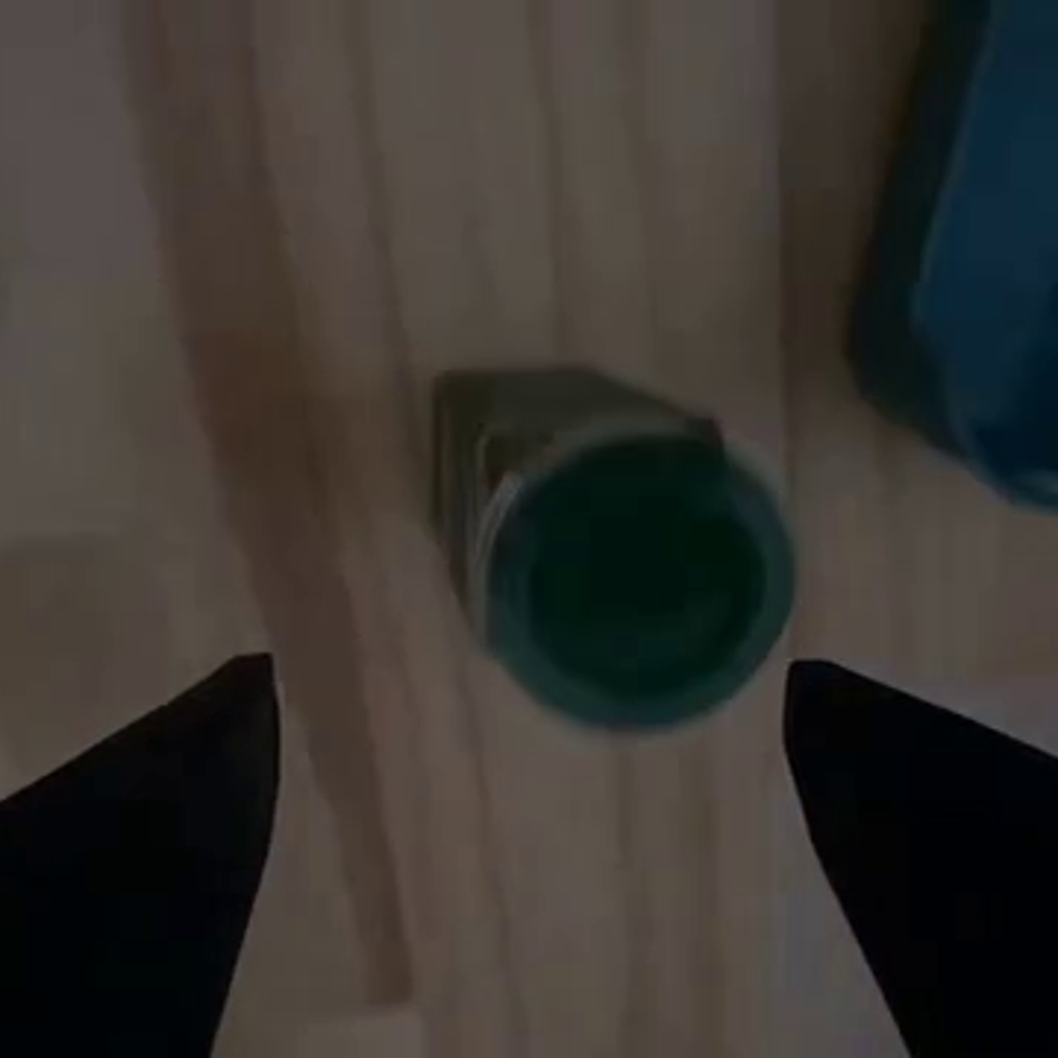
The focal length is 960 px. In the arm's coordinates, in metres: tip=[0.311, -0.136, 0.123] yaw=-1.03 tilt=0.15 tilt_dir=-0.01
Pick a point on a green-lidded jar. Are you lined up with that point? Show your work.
Green-lidded jar: pixel (609, 527)
Spot straight below the gripper: (523, 633)
Gap right in the picture ~ 0.011 m
Gap up in the picture ~ 0.015 m
Picture right, in the arm's axes = (cos(yaw), sin(yaw)) = (cos(-1.03), sin(-1.03)) = (0.515, -0.857)
Picture up, in the arm's axes = (-sin(yaw), cos(yaw)) = (0.857, 0.515)
Move = gap right * picture right + gap up * picture up = 0.011 * (0.515, -0.857) + 0.015 * (0.857, 0.515) = (0.019, -0.002) m
Target = tip + move = (0.311, -0.136) + (0.019, -0.002) = (0.330, -0.138) m
Distance to move = sqrt(0.019**2 + (-0.002)**2) = 0.019 m
Lined up (within 0.02 m)? 0.019 < 0.02, so yes
